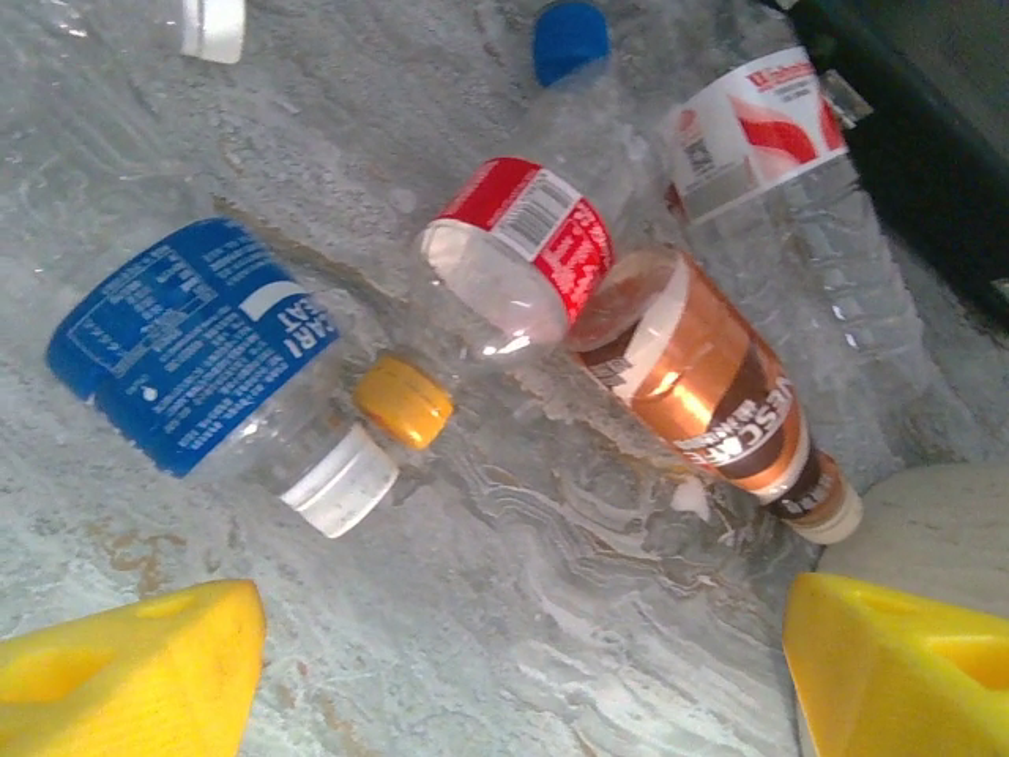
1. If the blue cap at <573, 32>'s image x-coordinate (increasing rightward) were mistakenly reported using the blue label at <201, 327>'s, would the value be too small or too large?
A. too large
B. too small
B
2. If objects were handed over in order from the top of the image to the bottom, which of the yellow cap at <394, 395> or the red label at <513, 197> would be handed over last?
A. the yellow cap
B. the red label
A
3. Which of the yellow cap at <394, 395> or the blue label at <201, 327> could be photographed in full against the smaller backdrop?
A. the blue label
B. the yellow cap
B
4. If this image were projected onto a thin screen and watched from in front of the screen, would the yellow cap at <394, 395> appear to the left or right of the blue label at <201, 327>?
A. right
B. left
A
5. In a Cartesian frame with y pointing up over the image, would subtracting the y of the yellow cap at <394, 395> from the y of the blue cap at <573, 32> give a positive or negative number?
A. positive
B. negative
A
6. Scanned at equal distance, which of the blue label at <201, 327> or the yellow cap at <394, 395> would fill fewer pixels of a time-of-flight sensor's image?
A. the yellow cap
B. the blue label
A
